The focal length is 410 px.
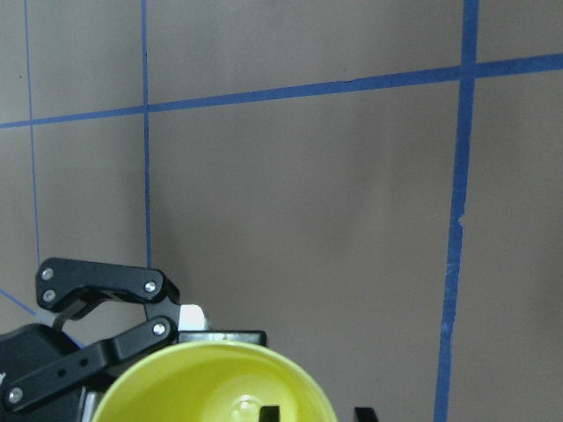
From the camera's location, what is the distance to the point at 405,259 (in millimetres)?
322

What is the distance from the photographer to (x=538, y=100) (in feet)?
0.84

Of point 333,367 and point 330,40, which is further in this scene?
point 333,367

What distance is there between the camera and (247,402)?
0.643 ft

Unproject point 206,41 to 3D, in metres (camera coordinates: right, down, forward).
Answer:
(-0.084, -0.186, 0.449)

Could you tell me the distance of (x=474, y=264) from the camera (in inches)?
11.40

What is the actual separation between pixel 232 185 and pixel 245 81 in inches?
4.31

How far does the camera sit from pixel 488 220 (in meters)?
0.28

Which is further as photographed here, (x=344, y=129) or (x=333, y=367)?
(x=333, y=367)

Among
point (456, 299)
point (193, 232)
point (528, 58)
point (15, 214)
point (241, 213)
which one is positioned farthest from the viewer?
point (15, 214)

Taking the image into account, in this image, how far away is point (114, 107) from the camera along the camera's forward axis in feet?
1.92

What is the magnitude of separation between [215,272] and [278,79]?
22.7 centimetres

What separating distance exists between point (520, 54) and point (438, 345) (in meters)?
0.21

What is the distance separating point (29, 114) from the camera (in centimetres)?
79.2

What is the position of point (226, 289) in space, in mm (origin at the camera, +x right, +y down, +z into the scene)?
(-63, 91, 463)

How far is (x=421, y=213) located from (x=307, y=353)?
181 mm

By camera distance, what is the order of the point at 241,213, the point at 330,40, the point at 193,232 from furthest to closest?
the point at 193,232 → the point at 241,213 → the point at 330,40

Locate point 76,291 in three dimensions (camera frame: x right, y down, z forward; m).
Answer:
(-0.098, 0.039, 0.194)

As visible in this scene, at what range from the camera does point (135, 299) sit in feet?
0.64

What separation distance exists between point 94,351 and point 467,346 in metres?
0.25

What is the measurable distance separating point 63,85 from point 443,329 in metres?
0.69

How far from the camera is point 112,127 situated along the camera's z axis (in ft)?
1.95

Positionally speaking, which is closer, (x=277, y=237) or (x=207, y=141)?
(x=277, y=237)
